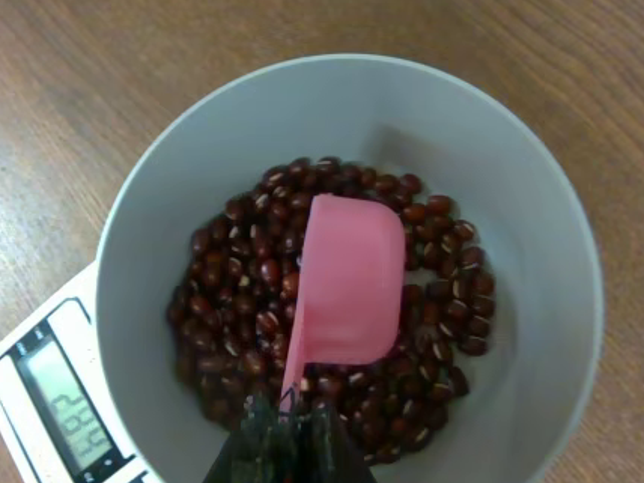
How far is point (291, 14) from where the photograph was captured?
23.4 cm

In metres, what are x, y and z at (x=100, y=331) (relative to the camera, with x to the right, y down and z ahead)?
(-0.057, 0.023, 0.123)

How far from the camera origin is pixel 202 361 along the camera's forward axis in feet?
0.462

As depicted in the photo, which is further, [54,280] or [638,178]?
[54,280]

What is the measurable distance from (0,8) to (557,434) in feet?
1.060

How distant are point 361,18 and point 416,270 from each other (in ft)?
0.440

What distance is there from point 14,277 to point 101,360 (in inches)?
5.45

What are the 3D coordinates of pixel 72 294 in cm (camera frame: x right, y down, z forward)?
(-10.2, 2.2, 19.5)

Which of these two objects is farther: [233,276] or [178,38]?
[178,38]

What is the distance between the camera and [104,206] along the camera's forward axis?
22.5 cm

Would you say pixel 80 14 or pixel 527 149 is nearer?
pixel 527 149

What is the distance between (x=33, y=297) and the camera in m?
0.221

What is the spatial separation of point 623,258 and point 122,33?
0.251 meters

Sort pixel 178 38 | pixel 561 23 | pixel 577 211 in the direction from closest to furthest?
pixel 577 211 < pixel 561 23 < pixel 178 38

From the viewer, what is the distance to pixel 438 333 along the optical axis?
15.0 cm

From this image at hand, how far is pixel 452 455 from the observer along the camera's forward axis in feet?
0.431

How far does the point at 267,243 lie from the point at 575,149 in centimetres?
13.5

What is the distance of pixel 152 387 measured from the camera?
13.0 cm

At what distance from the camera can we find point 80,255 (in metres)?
0.222

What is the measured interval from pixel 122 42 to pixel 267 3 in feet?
0.251

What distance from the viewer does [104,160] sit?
0.231 m

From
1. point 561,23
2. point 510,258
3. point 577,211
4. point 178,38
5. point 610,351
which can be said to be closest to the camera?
point 577,211

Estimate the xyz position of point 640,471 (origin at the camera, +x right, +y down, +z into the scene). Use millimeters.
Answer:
(112, 81, 176)
